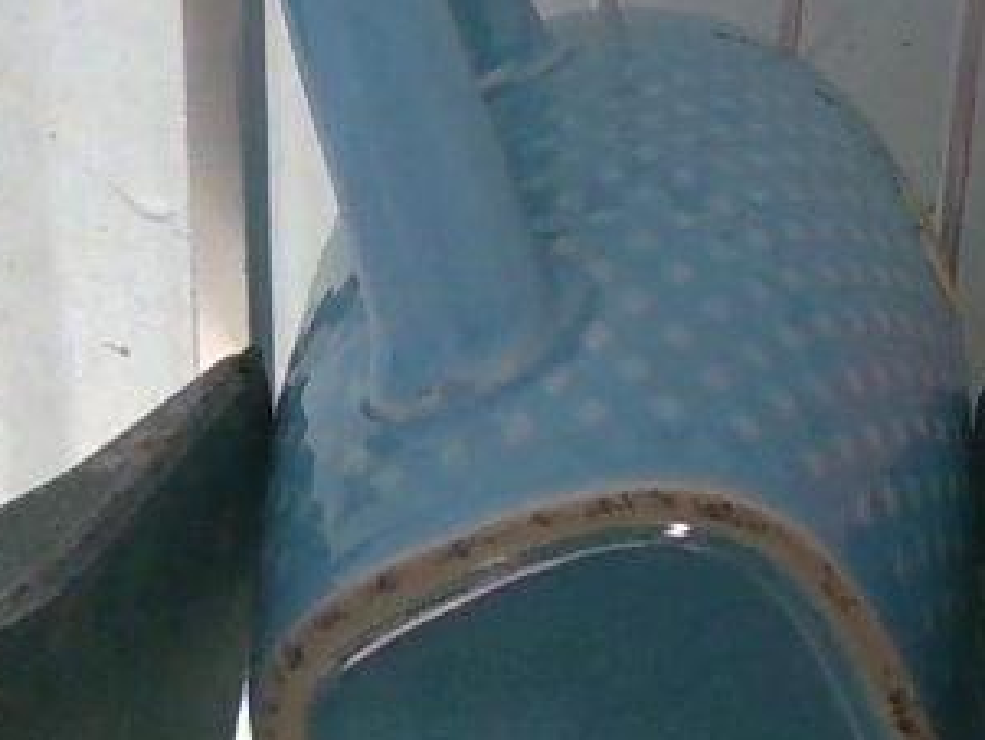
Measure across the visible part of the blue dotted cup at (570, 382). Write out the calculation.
Physical size ≈ 5.7 cm
Edges: (290, 378), (965, 389)
Size in pixels = √((965 - 290)² + (389 - 378)²) = 675 px
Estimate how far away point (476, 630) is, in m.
0.10
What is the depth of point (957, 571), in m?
0.11
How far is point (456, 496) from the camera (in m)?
0.10
